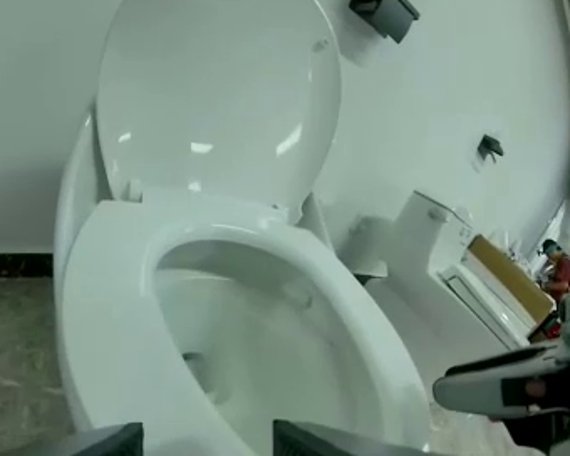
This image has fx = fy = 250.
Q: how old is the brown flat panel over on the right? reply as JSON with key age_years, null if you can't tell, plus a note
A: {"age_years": null, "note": "can't tell age from a photo"}
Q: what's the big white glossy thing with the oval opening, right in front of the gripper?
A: It's a toilet with its lid up.
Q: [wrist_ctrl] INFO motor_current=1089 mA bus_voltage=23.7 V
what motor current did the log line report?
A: 1089 mA
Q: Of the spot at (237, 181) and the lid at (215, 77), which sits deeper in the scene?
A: the spot at (237, 181)
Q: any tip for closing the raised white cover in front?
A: Tip it forward slowly, don't let it slam.
